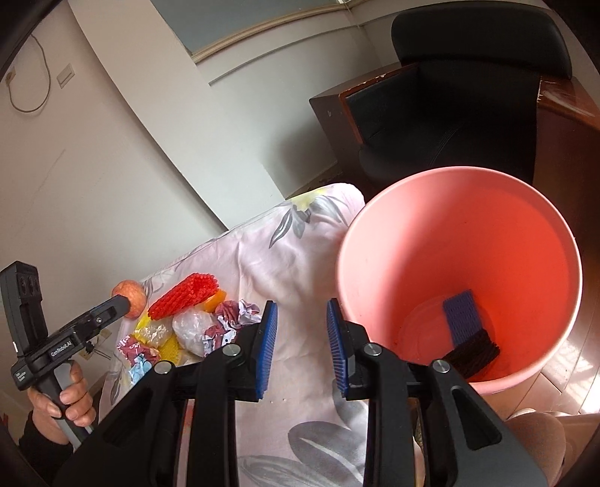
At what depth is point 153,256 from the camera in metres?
0.947

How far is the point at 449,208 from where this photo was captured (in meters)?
0.230

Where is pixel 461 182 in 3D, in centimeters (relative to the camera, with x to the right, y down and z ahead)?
(17.8, -7.1, 20.4)

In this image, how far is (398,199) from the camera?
0.231 metres

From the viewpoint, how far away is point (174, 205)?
0.891m

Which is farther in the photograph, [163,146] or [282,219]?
[163,146]

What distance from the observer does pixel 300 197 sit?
0.328m

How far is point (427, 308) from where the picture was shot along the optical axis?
0.318 metres

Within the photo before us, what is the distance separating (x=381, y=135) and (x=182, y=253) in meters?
0.990

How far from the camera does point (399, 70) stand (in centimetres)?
61.6

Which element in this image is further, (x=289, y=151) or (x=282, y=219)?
(x=289, y=151)

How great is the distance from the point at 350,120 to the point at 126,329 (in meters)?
0.831

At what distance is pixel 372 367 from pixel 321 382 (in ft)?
0.373

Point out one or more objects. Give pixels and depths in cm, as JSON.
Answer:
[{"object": "bin", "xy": [379, 240], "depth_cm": 23.9}]

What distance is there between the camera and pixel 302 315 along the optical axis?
0.712ft

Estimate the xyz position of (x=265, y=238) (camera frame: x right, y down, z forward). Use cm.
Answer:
(-5.2, -1.2, 33.2)

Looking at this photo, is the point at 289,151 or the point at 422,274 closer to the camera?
the point at 422,274

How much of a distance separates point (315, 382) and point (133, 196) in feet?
3.320
